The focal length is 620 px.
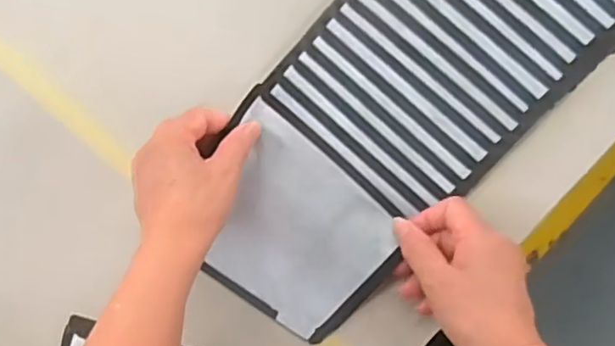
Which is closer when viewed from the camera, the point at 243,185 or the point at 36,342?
the point at 243,185

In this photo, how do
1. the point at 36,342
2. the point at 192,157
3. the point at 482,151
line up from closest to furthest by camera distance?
the point at 192,157
the point at 482,151
the point at 36,342

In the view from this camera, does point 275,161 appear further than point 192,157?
Yes

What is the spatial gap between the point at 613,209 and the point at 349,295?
0.922 metres

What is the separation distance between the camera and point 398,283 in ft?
1.574

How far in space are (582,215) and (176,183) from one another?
3.419ft

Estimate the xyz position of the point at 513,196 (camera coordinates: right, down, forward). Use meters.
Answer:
(0.153, 0.018, 0.467)

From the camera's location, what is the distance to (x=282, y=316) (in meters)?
0.490

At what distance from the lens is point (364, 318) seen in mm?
486

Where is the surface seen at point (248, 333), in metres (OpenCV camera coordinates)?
(-0.047, 0.129, 0.491)

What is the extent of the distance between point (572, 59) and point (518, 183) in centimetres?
9.7

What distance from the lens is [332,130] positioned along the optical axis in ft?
1.568

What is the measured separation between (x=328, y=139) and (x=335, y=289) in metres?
0.117

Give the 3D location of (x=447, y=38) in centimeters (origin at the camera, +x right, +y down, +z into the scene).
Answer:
(10.4, -10.0, 47.4)

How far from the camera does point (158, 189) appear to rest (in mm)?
396

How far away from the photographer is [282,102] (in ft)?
1.571

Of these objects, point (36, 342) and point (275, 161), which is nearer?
point (275, 161)

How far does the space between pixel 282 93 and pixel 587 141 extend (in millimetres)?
228

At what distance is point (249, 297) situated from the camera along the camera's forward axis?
19.28 inches

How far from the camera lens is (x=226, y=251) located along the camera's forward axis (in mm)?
485

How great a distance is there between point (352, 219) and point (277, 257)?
0.217ft

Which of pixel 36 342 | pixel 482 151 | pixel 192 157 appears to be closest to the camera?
pixel 192 157

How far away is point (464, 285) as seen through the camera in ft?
1.355
